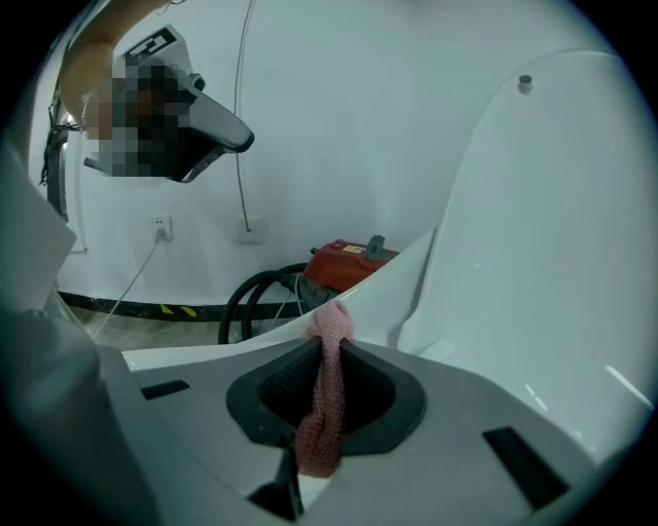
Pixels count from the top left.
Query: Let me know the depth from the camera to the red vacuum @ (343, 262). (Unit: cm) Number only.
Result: 35.0
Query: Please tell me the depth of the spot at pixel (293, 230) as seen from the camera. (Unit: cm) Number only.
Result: 57.6
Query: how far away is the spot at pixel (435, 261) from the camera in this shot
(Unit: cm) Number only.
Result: 12.6
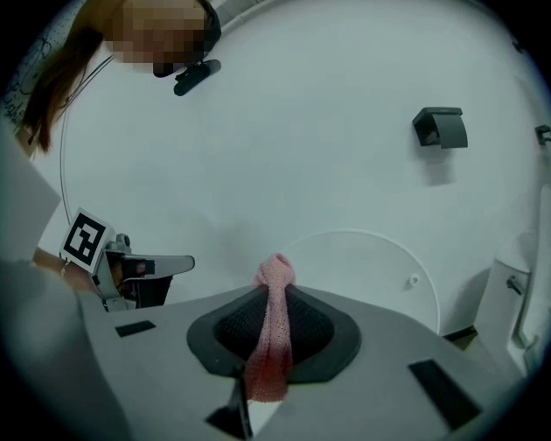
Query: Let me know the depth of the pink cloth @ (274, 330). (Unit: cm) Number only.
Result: 8.7
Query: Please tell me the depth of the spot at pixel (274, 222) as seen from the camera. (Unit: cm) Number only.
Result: 60.4
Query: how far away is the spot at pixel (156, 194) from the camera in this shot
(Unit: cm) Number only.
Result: 49.8
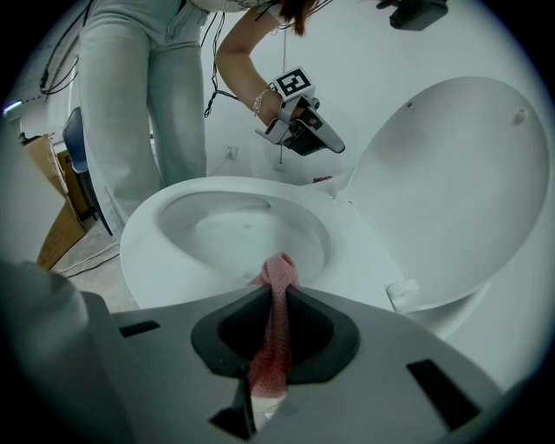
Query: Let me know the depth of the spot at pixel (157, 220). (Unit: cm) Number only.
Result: 15.7
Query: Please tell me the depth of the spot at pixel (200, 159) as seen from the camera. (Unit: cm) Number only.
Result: 43.3
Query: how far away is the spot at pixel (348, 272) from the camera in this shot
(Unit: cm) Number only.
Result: 14.4
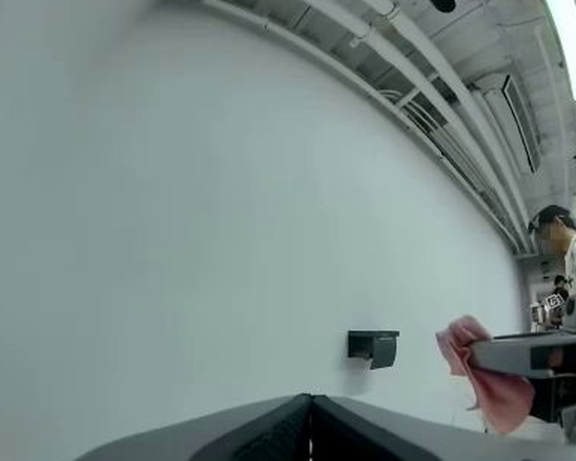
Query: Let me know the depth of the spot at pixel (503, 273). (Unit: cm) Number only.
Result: 215.8
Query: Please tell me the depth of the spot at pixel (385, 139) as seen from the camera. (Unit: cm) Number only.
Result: 136.6
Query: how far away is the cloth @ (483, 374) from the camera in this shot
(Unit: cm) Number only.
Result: 12.7
